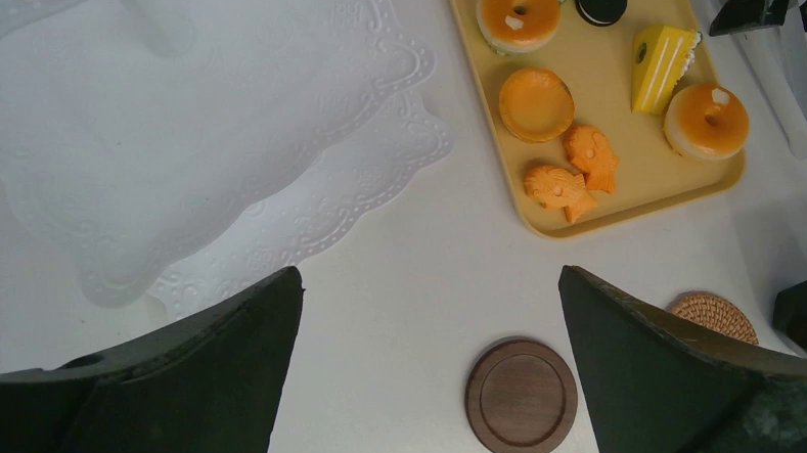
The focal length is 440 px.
[request] Measured only along the gripper's pointing direction, how far away from the fingertips is the woven coaster at pixel (x=706, y=309)? Give it in metres. Return JSON.
[reply] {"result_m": 0.100}
[request] Is 0.13 metres more than the distance from the fingertips to the tray at pixel (x=664, y=180)? Return JSON.
[reply] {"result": false}
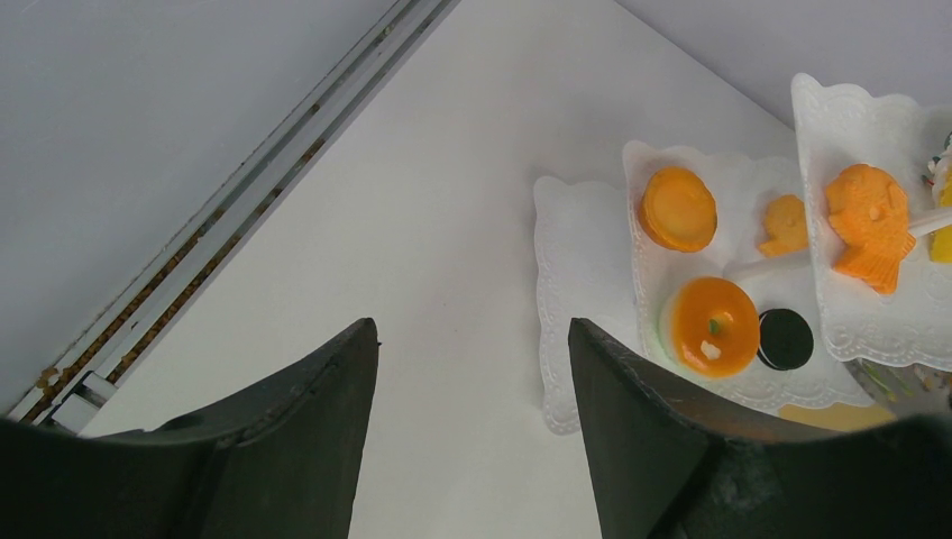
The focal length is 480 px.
[request] Measured only along the gripper's pointing direction, how far away from the fingertips is the round orange toy tart at pixel (x=708, y=314)? Give it in metres. Return JSON.
[reply] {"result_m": 0.098}
[request] Is 0.6 metres more than the distance from the fingertips to the black round at pixel (x=785, y=353)? Return JSON.
[reply] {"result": true}
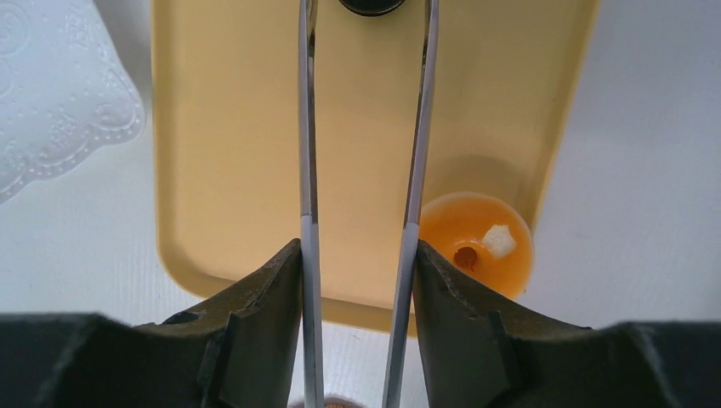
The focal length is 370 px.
[request] Measured only along the gripper's pointing direction, how far away from the fingertips is the tray at pixel (x=512, y=46)? Give it in metres. Return JSON.
[reply] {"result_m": 0.098}
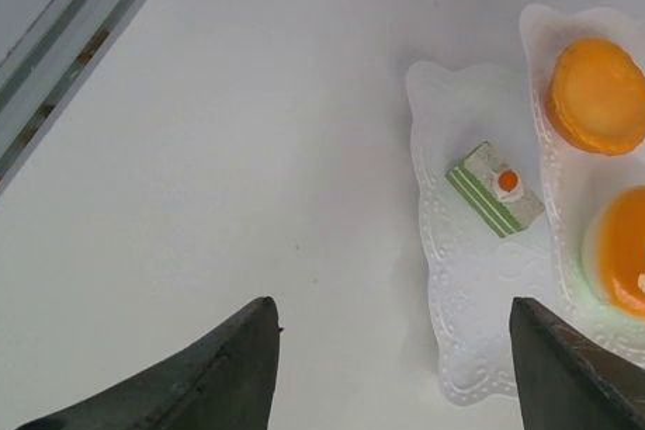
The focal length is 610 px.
[request] Measured only along the gripper's pointing direction, how far away from the fingertips is the green cake slice at pixel (x=495, y=190)? Give it in metres. Return JSON.
[reply] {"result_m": 0.217}
